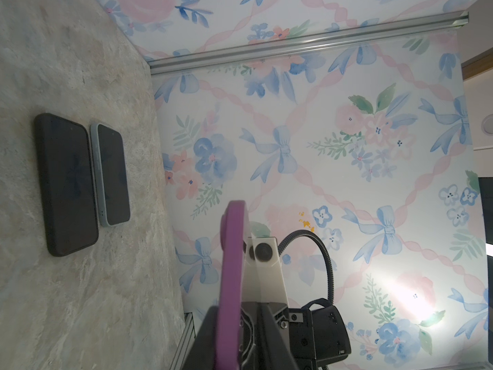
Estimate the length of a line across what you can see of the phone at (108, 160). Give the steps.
Physical size ≈ 14.9 cm
Endpoints: (105, 125), (115, 224)
Size in pixels = √((115 - 105)² + (224 - 125)²) = 100 px
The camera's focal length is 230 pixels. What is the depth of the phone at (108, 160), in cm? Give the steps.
Depth = focal length · physical size / size in pixels = 230 · 14.9 / 100 = 34.3 cm
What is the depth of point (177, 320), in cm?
59.9
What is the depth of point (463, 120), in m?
0.689
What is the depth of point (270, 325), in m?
0.079
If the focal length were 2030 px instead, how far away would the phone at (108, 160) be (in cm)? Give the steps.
Depth = focal length · physical size / size in pixels = 2030 · 14.9 / 100 = 302.5 cm
